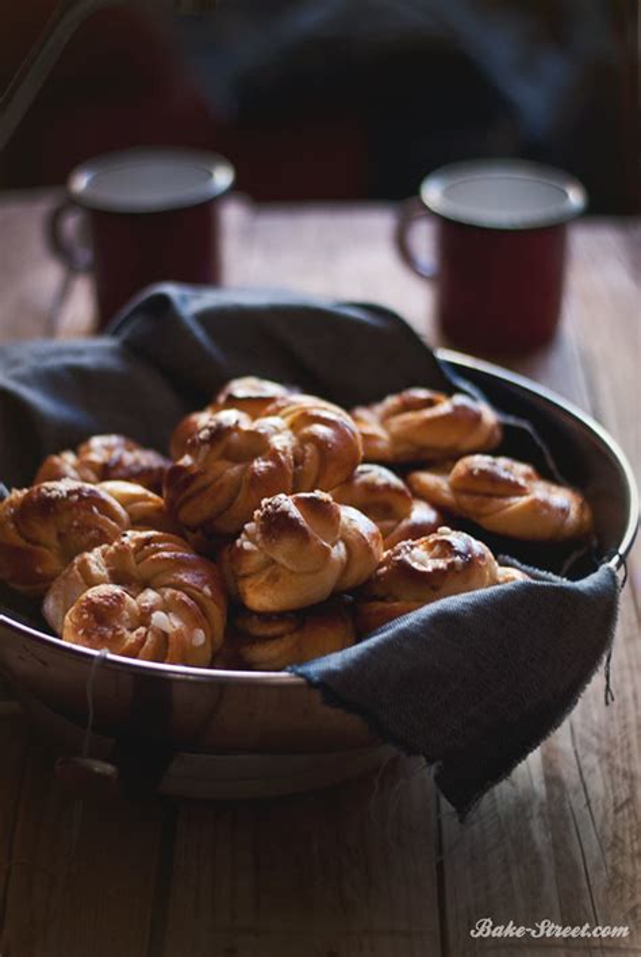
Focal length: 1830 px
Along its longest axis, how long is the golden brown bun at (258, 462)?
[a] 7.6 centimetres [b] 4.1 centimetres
a
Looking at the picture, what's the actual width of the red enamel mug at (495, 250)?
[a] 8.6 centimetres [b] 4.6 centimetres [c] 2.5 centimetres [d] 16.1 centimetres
a
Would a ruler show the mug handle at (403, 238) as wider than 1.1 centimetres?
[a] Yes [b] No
a
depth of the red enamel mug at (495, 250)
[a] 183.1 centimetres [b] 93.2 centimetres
b
